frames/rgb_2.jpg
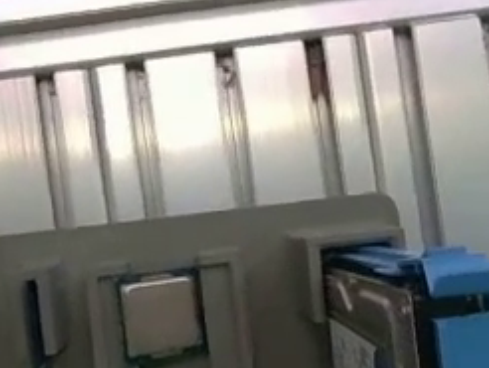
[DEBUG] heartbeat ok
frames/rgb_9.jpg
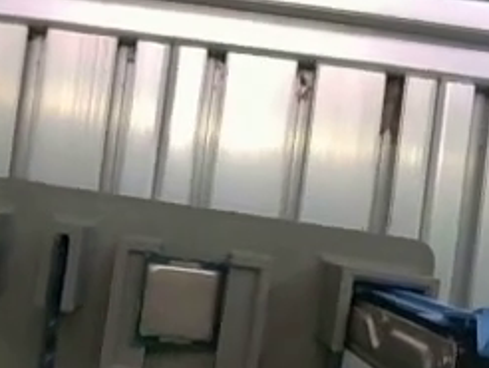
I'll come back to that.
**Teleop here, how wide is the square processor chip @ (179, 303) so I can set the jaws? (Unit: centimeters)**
~3.0 cm

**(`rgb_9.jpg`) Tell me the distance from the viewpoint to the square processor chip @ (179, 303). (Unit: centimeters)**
~32.9 cm

